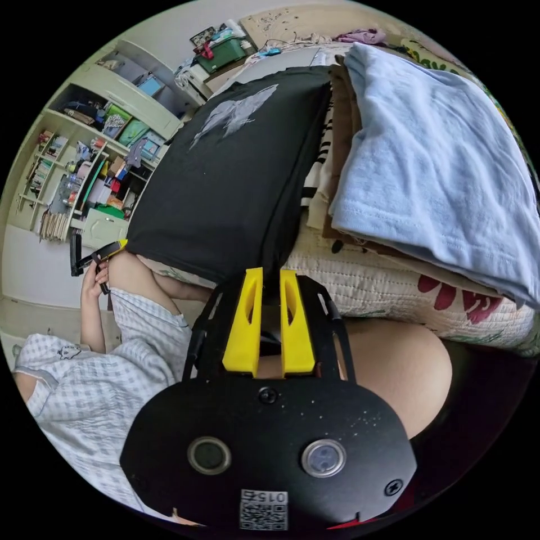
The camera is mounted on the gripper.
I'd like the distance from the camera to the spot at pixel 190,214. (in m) The depth is 0.334 m.
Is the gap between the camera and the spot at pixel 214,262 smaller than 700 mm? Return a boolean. True
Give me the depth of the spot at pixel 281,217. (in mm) Roughly 243 mm.
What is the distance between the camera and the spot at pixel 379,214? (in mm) 129 mm, roughly.
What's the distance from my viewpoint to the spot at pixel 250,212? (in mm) It's about 268 mm away.
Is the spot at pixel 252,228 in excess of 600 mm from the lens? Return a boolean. False
